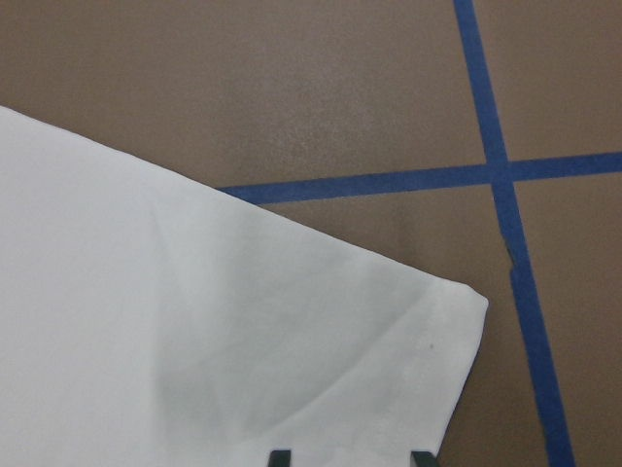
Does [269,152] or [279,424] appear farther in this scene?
[269,152]

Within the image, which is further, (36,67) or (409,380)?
(36,67)

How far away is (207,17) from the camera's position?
0.239 metres

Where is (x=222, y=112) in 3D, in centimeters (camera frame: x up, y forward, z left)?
(5.9, 22.1, 4.4)

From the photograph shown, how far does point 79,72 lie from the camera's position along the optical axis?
23.3 cm

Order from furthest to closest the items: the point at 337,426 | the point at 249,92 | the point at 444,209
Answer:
the point at 249,92 → the point at 444,209 → the point at 337,426

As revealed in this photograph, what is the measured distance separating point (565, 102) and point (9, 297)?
270 mm

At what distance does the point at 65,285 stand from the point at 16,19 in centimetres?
15.8

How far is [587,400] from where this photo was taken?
17.4 centimetres

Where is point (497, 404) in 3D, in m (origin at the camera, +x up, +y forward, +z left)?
(-0.067, 0.175, -0.072)

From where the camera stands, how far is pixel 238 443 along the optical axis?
0.174 meters

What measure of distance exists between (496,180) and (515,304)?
0.056 m

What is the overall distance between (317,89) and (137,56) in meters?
0.096

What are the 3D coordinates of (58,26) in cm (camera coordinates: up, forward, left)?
(11.1, 24.3, 13.7)

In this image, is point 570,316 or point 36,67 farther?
point 36,67

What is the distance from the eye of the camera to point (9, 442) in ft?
0.587

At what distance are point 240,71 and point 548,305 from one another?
18.0cm

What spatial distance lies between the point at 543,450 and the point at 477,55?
17.9cm

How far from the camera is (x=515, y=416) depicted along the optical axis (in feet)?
0.568

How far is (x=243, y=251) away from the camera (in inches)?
7.81

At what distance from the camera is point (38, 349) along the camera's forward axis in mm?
190

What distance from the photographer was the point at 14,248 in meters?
0.205

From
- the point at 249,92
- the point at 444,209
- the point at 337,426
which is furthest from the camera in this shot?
the point at 249,92
